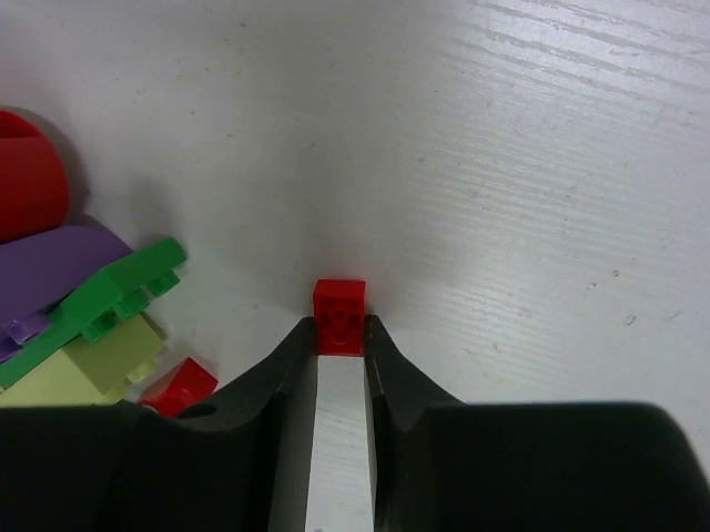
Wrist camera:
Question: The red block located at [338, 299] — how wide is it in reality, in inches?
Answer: 0.6in

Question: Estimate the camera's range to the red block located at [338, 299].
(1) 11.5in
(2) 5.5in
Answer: (2) 5.5in

